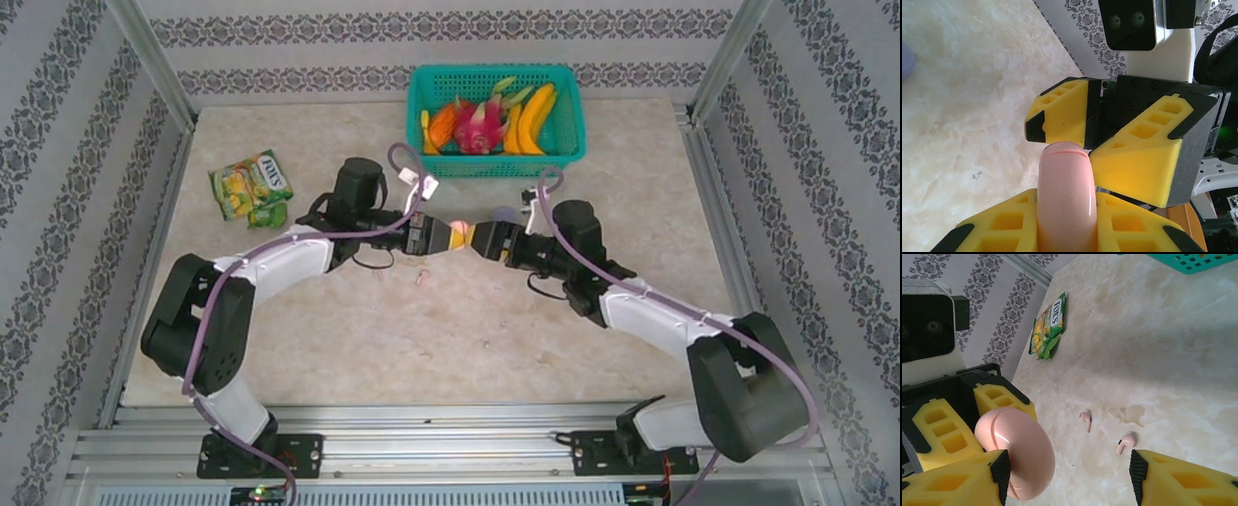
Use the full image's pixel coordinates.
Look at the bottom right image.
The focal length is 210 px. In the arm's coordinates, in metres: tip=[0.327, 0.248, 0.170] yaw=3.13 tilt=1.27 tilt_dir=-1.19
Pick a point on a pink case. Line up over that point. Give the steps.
Pink case: at (1015, 456)
Where the gripper would land: (1215, 491)
Offset right in the image ≈ -0.013 m
Offset up in the image ≈ 0.001 m
Image right, in the arm's axes = (cos(yaw), sin(yaw)) = (cos(3.13), sin(3.13)) = (-1.000, 0.012)
Image up, in the arm's axes = (-sin(yaw), cos(yaw)) = (-0.012, -1.000)
Move = offset right × image right + offset up × image up = -0.013 × (-1.000, 0.012) + 0.001 × (-0.012, -1.000) = (0.013, -0.001) m
Target = tip + move = (0.327, 0.248) + (0.013, -0.001) = (0.340, 0.247) m
Distance to move = √(0.013² + (-0.001)²) = 0.013 m
Lined up before the move (within 0.02 m)? 0.013 < 0.02, so yes
